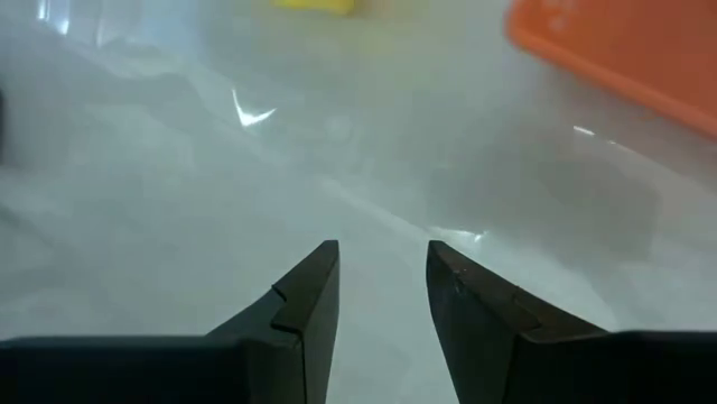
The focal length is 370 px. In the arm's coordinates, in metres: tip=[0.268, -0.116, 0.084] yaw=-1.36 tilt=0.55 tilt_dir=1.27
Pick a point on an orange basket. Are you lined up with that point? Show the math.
Orange basket: at (629, 51)
Where the gripper would land: (458, 224)
Offset right in the picture ≈ 0.066 m
Offset up in the picture ≈ 0.075 m
Picture right, in the arm's axes = (cos(yaw), sin(yaw)) = (cos(-1.36), sin(-1.36)) = (0.209, -0.978)
Picture up, in the arm's axes = (-sin(yaw), cos(yaw)) = (0.978, 0.209)
Move = offset right * picture right + offset up * picture up = 0.066 * (0.209, -0.978) + 0.075 * (0.978, 0.209) = (0.087, -0.049) m
New position = tip + move = (0.268, -0.116) + (0.087, -0.049) = (0.355, -0.165) m
Distance to move = sqrt(0.087^2 + (-0.049)^2) = 0.100 m
Lined up (within 0.02 m)? 0.100 >= 0.02, so no
